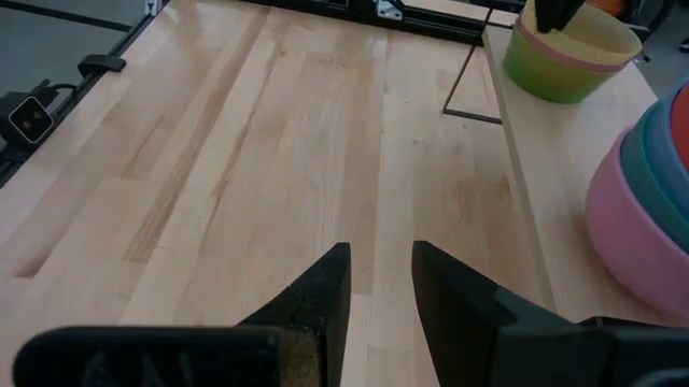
Prompt: Out of the spot at pixel <543, 313> and the spot at pixel <227, 242>, which is closer in?
Response: the spot at pixel <543, 313>

Prompt: The spot at pixel <432, 68> is how far from the camera? No need to be exact. Write numbers in words.
Response: sixty-four centimetres

Prompt: How much distance lies between the spot at pixel <592, 156> and the spot at pixel <543, 313>, point to point? No need to be exact. Write numbers in words.
Response: thirty-three centimetres

Prompt: Work out which of the spot at pixel <564, 84> and the spot at pixel <454, 161> is closer to the camera.
Response: the spot at pixel <564, 84>

Prompt: Taking 70 centimetres as the threshold, is the spot at pixel <592, 156> beyond it from the camera?
Response: no

Prompt: Depth to the spot at pixel <520, 29>, please. No need to be exact. Write numbers in words.
Response: thirty-five centimetres

Prompt: If you stretched a string from the spot at pixel <520, 29> straight to the spot at pixel <454, 161>, how long would it be? No need to be exact. Write numbers in words.
Response: nineteen centimetres

